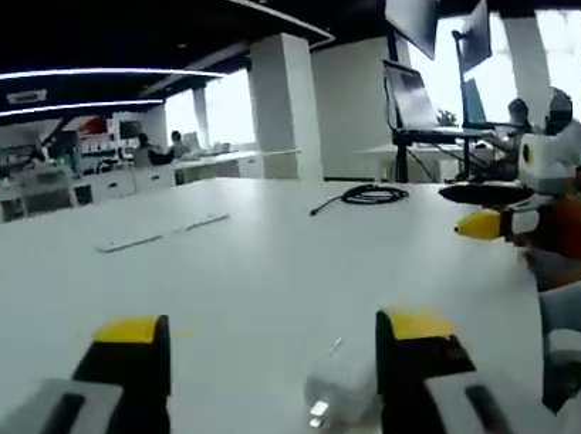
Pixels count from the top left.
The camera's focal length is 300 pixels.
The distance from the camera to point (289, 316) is 0.253 meters.
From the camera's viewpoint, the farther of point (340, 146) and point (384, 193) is point (340, 146).
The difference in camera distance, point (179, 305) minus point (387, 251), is -0.068 meters.
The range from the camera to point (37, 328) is 0.212 meters.
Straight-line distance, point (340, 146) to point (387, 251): 4.710 meters.
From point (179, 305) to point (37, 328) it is 0.166 meters.
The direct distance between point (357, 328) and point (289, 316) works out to 0.060 meters.
